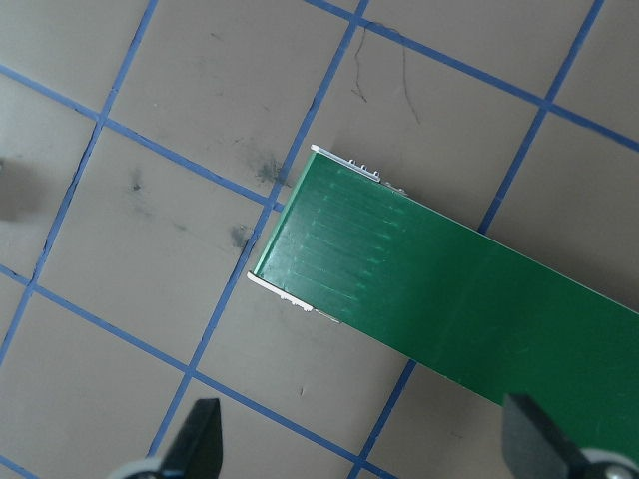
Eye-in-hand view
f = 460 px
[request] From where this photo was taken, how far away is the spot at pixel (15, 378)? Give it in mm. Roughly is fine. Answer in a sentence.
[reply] Its depth is about 614 mm.
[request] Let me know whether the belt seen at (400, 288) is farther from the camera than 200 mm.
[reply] Yep
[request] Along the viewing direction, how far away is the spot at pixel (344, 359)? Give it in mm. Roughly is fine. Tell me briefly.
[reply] Approximately 565 mm.
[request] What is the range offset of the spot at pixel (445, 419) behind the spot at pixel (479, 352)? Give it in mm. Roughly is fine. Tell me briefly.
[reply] 78 mm behind.
